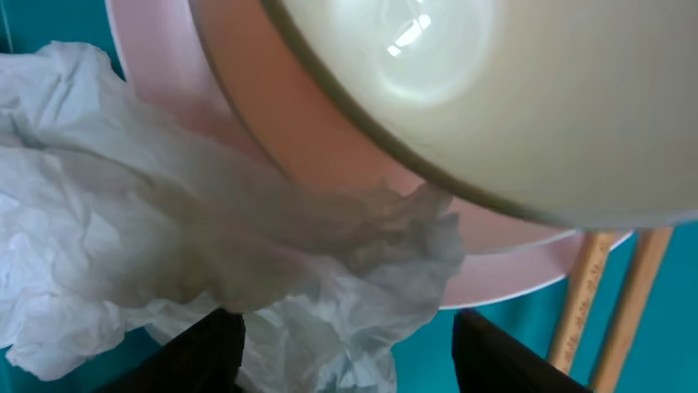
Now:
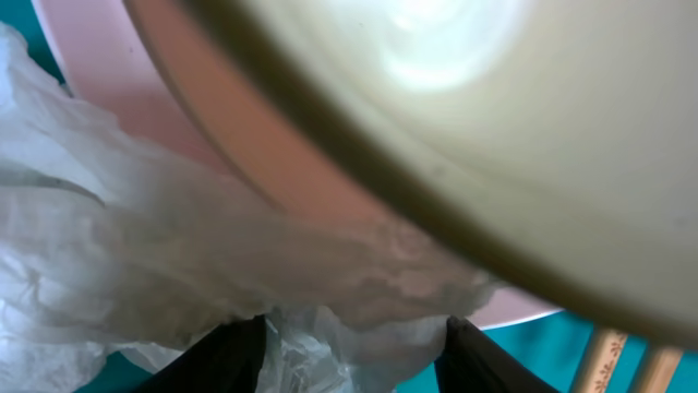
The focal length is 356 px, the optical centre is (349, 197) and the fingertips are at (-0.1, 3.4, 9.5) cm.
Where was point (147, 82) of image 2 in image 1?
[200, 93]
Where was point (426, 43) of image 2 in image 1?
[414, 68]
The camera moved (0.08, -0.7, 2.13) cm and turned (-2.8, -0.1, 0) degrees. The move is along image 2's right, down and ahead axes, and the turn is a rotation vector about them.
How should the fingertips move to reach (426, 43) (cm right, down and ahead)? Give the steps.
Match in image 1: (414, 68)
Lens distortion: small, but the shift is too small to rely on once the turn is undone
Estimated depth ≈ 9.3 cm
Right of the camera = (x − centre x) × depth / focal length = (426 − 349) × 9.3 / 356 = 2.0 cm
Down from the camera = (y − centre y) × depth / focal length = (43 − 197) × 9.3 / 356 = -4.0 cm
From the fingertips = (right, down, depth) − fingertips = (2.0, -4.0, 9.3) − (-0.1, 3.4, 9.5) = (2.1, -7.4, -0.2) cm
Between the fingers? no
